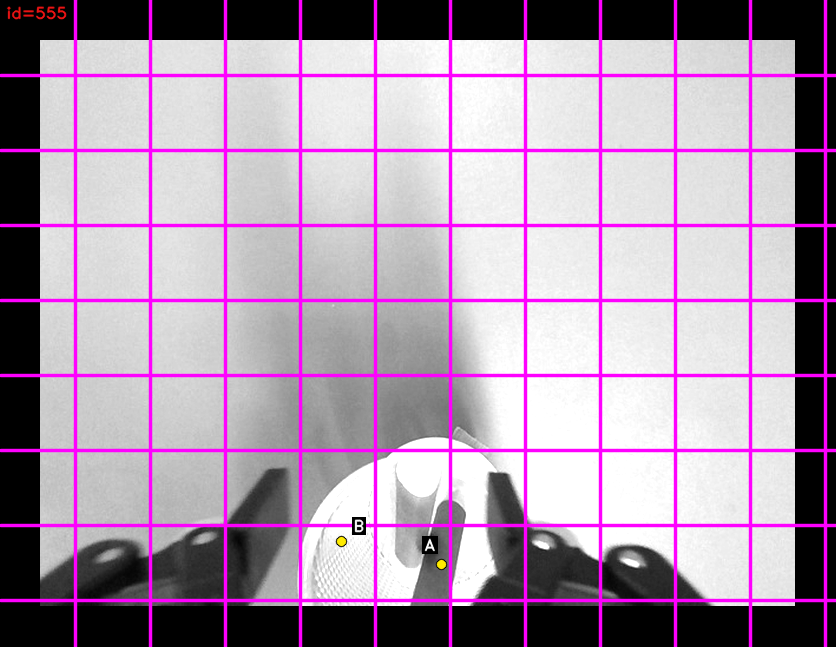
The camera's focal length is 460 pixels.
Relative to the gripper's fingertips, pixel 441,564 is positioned 0.020 m to the right, 0.041 m down and 0.017 m forward.
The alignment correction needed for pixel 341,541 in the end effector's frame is 0.021 m to the left and 0.030 m down.
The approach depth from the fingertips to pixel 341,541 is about 0.016 m.
